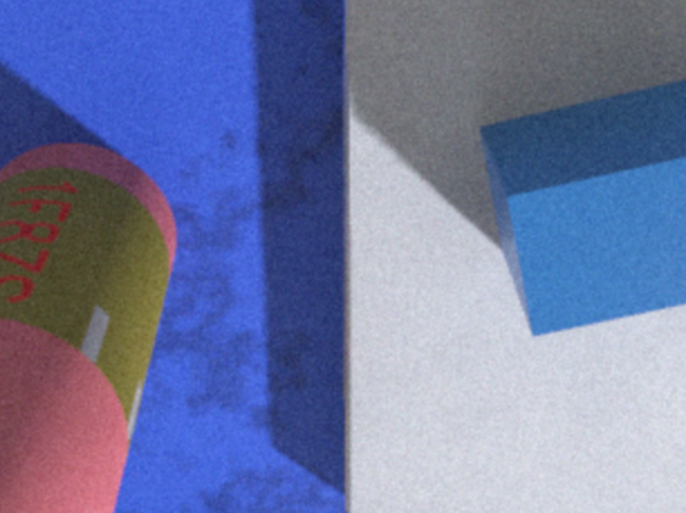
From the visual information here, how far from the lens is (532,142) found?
0.711ft

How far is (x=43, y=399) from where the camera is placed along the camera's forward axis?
171 mm

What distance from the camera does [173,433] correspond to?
29.0 cm

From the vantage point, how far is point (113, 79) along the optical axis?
0.247 metres

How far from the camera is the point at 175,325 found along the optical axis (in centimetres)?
27.6

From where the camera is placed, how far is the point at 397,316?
0.820ft

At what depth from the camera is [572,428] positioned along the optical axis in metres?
0.265

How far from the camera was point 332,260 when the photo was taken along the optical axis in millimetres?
269

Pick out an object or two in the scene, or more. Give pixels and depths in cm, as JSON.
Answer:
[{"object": "block", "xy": [657, 198], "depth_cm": 19.9}]

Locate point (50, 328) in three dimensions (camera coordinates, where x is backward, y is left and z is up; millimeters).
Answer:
(-185, 48, -12)
